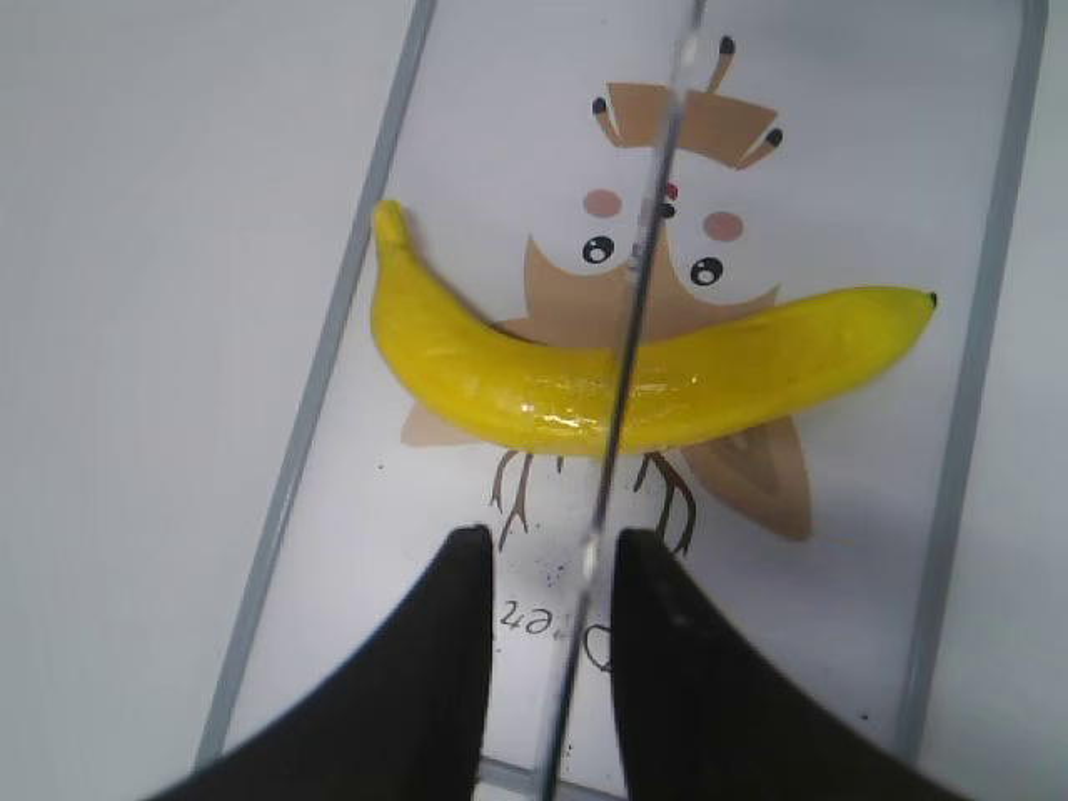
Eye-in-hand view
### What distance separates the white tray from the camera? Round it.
approx. 29 centimetres

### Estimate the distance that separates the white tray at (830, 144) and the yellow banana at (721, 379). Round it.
approx. 10 centimetres

